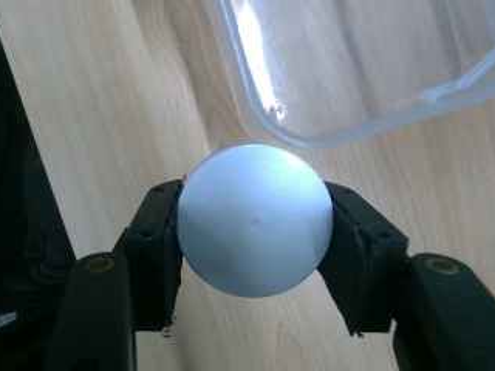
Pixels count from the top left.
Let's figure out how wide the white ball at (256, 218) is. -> 4.0cm.
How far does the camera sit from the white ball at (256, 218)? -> 8.5cm.
